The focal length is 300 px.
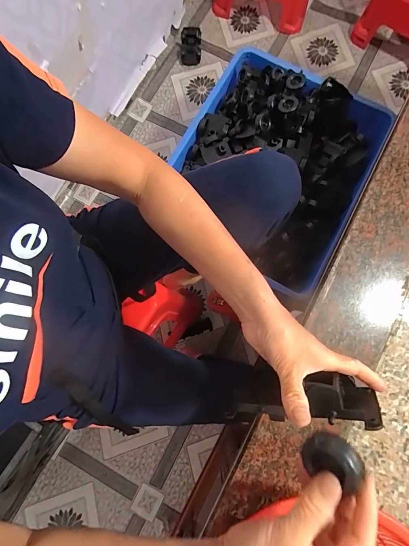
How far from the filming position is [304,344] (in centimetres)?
29.9

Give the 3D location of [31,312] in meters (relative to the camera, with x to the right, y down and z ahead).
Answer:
(-0.148, 0.034, 0.259)

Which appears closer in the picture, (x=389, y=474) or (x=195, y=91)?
(x=389, y=474)

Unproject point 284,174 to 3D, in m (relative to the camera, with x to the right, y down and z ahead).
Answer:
(0.099, -0.121, 0.372)

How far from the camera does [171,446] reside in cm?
98.9

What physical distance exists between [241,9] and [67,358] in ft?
5.318

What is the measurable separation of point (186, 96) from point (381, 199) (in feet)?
3.403

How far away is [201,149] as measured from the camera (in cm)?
81.2

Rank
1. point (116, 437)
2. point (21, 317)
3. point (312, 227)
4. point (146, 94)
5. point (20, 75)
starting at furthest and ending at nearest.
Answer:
point (146, 94)
point (116, 437)
point (312, 227)
point (21, 317)
point (20, 75)

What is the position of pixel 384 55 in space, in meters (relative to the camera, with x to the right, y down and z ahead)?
(0.773, -0.932, 1.296)

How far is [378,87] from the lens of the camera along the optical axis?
1256 mm

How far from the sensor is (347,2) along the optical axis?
1445 mm

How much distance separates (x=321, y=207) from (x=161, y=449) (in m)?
0.883

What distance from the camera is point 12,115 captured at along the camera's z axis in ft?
0.690

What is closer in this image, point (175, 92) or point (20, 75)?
point (20, 75)

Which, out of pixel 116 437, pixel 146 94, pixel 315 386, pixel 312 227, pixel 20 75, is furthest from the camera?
pixel 146 94

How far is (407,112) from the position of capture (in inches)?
20.14

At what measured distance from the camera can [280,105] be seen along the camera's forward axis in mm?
740

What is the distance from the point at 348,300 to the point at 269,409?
22.4cm

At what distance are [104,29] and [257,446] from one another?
1.189 m

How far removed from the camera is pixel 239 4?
4.384ft

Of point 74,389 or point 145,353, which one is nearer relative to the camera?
point 74,389

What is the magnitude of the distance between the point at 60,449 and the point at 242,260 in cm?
103.8
